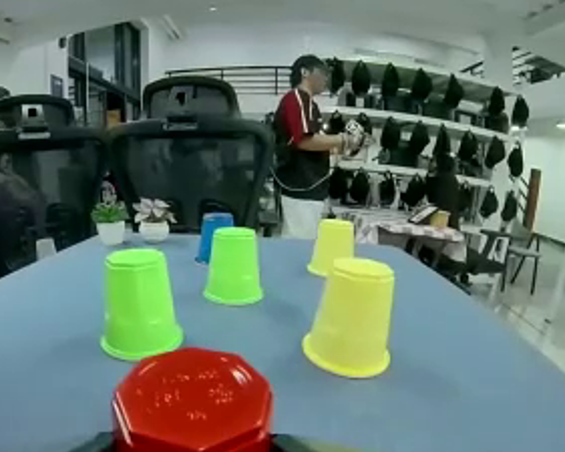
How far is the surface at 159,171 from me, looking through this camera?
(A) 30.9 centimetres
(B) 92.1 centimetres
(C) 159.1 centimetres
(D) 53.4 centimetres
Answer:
(B) 92.1 centimetres
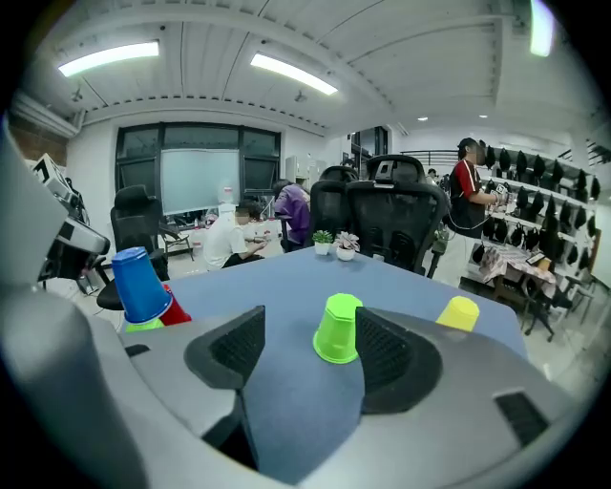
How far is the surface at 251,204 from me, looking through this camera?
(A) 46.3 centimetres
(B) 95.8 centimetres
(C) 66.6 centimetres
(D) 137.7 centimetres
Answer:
(D) 137.7 centimetres
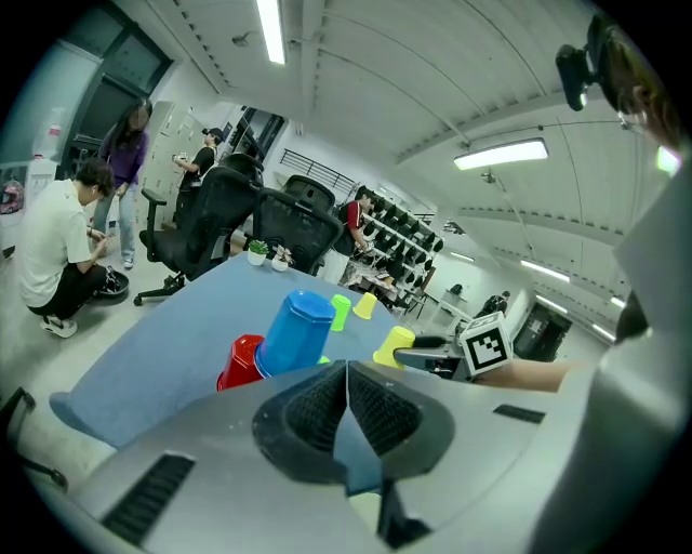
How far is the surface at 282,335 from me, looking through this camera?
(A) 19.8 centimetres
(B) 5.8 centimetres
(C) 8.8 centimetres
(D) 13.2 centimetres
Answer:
(D) 13.2 centimetres
